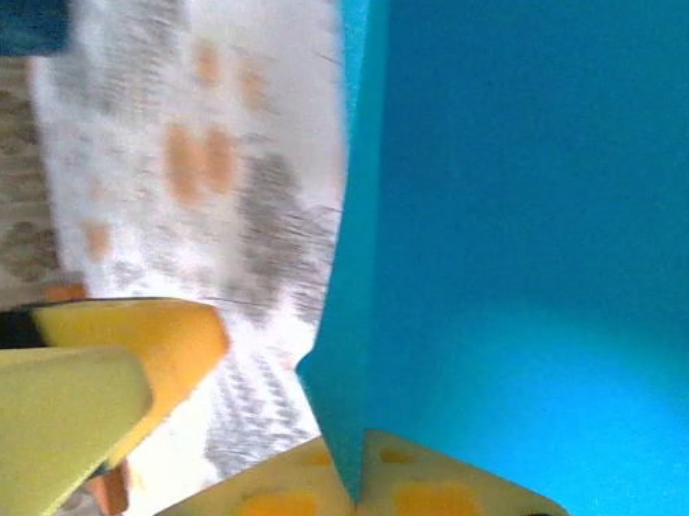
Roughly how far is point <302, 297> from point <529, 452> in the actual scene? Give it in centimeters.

Approximately 9.5cm

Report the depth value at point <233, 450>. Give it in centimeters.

Approximately 26.8cm

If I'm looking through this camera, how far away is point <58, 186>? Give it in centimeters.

Approximately 50.7cm

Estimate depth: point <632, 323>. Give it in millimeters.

Approximately 101mm

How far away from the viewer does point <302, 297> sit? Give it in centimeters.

Approximately 19.2cm

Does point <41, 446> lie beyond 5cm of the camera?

Yes

